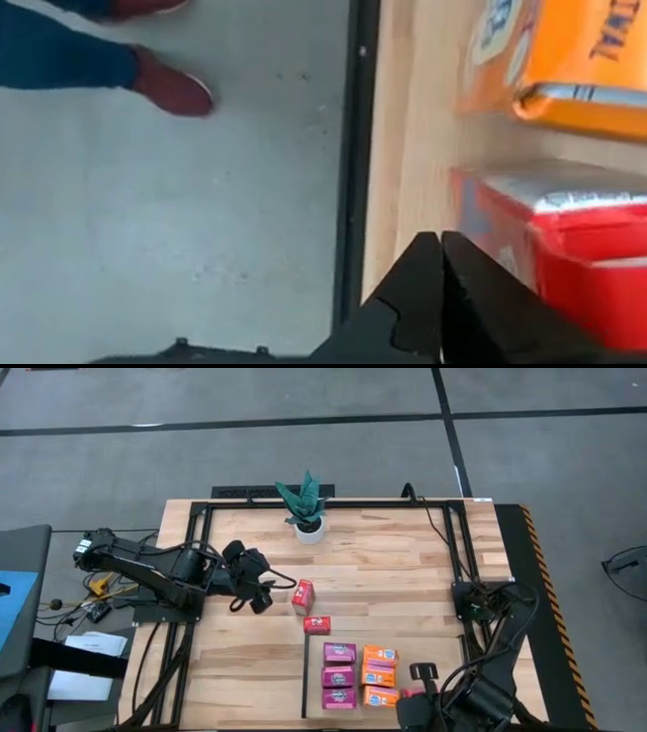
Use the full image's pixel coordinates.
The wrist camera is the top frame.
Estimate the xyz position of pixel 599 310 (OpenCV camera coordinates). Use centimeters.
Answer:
(4.4, 2.0, 7.5)

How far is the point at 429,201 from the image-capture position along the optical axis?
192 mm

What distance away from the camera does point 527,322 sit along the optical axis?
0.064 meters

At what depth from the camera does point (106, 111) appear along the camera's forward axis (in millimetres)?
1247

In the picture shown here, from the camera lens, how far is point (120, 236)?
128.3cm

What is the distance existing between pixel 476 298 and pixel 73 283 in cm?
142.8

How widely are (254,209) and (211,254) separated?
0.154m

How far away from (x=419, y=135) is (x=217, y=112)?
1.044 metres

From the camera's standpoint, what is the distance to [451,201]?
183 millimetres

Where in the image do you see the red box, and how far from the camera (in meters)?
(630, 252), 0.078 meters

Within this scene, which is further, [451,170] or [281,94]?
[281,94]

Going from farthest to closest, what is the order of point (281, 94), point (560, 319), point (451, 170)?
point (281, 94) > point (451, 170) > point (560, 319)

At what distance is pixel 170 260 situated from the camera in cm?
126.4

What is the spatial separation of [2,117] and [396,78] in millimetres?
1303

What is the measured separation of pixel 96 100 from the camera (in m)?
1.249

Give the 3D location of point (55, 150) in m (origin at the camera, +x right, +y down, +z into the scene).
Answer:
(-0.639, -0.078, 1.291)

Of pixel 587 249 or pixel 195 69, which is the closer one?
pixel 587 249

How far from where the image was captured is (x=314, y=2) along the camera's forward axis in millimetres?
1104
